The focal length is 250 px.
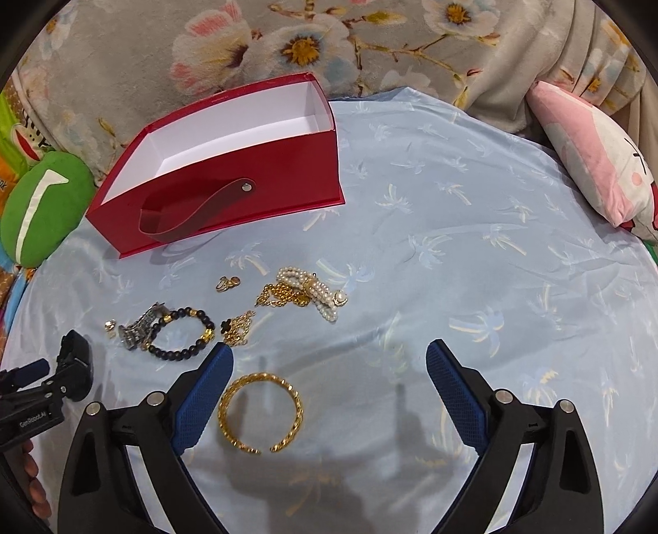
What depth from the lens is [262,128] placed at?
39.0cm

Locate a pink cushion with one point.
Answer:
(596,160)

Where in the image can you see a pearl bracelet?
[321,296]

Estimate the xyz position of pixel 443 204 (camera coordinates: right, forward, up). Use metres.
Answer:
(0.131, 0.269, 0.084)

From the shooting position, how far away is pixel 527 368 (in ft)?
0.464

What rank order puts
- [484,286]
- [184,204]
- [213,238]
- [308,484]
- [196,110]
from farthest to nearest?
[196,110]
[213,238]
[184,204]
[484,286]
[308,484]

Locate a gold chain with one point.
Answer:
[284,294]

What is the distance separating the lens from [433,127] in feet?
1.200

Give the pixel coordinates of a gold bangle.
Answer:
(260,411)

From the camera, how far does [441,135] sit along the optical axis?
35.9 centimetres

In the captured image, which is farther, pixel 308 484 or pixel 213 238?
pixel 213 238

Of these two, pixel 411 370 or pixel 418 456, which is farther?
pixel 411 370

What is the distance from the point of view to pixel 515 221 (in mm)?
245

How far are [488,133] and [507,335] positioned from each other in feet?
1.286

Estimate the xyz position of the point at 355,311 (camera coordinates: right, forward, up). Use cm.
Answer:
(1.9, 19.2, -2.7)

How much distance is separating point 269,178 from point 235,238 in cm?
7.5

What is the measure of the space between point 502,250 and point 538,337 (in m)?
0.100

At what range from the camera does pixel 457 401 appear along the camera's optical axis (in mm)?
79

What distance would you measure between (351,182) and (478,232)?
165 mm

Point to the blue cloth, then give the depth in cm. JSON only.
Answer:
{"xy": [452, 247], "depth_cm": 22.6}

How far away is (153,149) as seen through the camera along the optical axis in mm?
357

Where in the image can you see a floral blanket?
[288,45]

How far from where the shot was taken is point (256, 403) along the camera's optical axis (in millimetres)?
152
